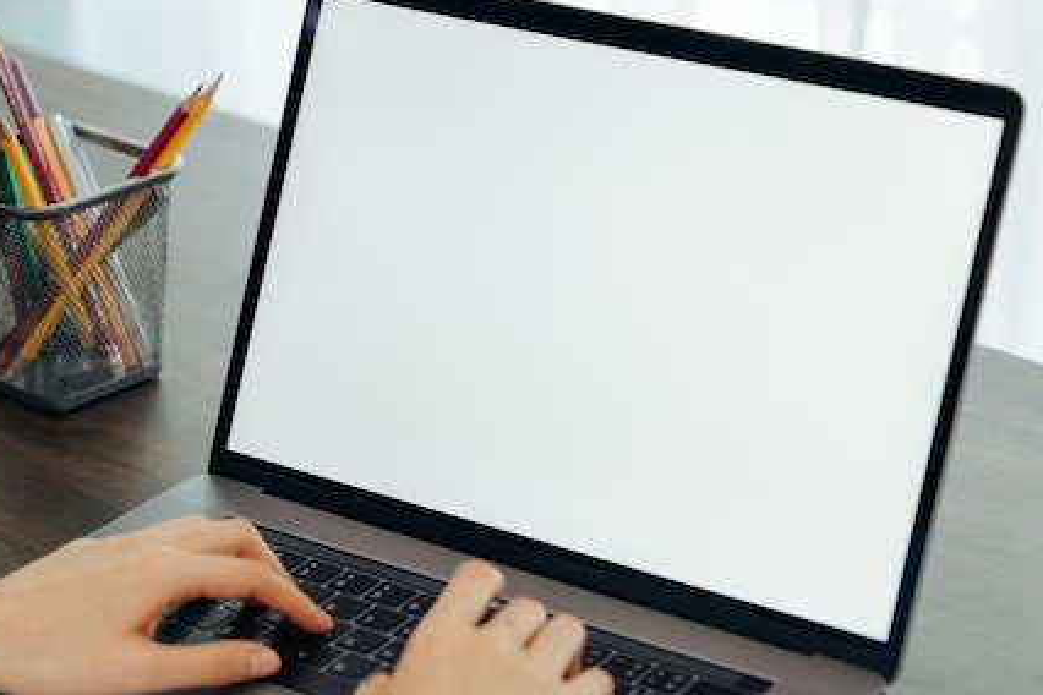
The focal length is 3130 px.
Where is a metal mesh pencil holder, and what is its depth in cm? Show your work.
Location: (59, 277)
Opposite edges: (52, 412), (74, 126)
Size in the image = sqrt((74 - 52)**2 + (412 - 126)**2) = 287 px
Actual size ~ 14.2 cm
Depth = focal length * actual size / size in the image = 3130 * 14.2 / 287 = 154.9 cm
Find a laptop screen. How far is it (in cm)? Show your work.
Location: (620, 302)
Opposite edges: (268, 221), (951, 390)
Size in the image = sqrt((951 - 268)**2 + (390 - 221)**2) = 704 px
Actual size ~ 30.8 cm
Depth = focal length * actual size / size in the image = 3130 * 30.8 / 704 = 136.9 cm
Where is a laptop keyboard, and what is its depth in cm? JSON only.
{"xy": [397, 605], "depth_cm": 134.6}
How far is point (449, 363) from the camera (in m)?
1.409
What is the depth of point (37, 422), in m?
1.546
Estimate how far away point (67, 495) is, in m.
1.470
